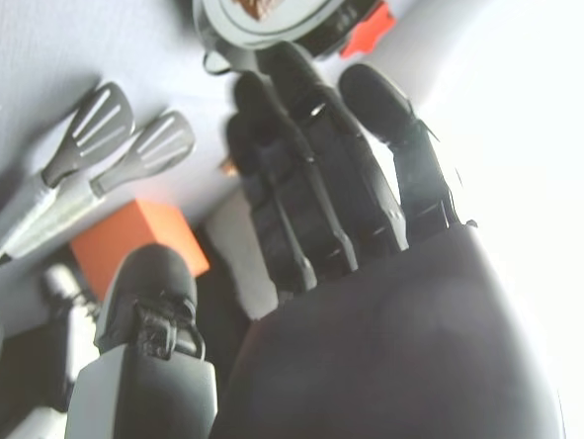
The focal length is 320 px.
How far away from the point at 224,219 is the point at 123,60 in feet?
1.296

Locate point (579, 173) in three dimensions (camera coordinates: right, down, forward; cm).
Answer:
(32.4, -5.2, 34.3)

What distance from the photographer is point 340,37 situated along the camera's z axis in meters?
0.279

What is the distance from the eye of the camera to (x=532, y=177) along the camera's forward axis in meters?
0.367

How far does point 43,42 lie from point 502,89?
1.332ft

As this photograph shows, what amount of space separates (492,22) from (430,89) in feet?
0.281

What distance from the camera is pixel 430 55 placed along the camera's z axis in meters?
0.364

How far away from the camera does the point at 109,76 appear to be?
22.4 cm

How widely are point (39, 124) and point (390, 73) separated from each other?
13.85 inches

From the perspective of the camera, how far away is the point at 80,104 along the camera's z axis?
0.231 meters

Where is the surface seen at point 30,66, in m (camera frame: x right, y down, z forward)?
(-0.144, -0.084, 0.188)

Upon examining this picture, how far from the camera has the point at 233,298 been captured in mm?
634

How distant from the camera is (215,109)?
0.322 m

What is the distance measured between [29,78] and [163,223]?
0.833ft

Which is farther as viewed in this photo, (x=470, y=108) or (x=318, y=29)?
(x=470, y=108)

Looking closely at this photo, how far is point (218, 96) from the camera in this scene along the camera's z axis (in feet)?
1.010

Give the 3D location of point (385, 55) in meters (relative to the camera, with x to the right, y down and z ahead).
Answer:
(0.113, -0.197, 0.390)

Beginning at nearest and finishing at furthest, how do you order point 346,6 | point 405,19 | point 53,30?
point 53,30, point 346,6, point 405,19

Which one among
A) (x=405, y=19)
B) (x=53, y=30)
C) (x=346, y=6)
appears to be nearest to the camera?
(x=53, y=30)

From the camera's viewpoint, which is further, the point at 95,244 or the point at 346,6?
the point at 95,244

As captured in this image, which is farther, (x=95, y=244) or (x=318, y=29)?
(x=95, y=244)

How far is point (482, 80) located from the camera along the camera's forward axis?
353mm

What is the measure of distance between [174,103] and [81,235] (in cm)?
21.6
